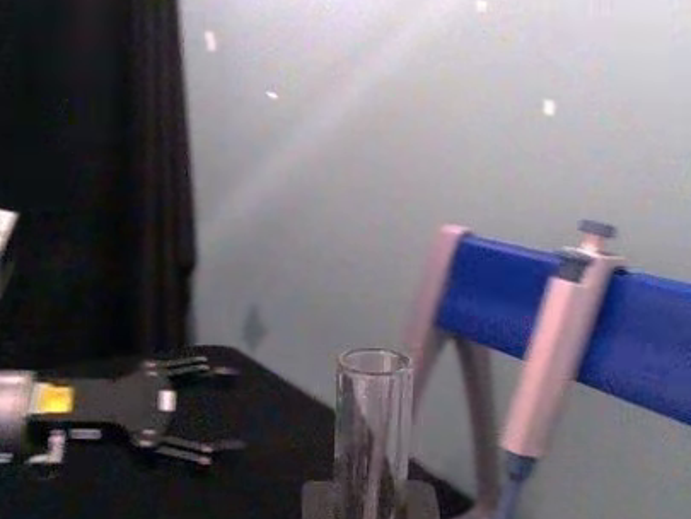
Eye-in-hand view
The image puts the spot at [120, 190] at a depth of 1074 mm.
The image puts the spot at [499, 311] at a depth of 435 mm.
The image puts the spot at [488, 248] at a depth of 452 mm.
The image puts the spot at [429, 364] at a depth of 481 mm.
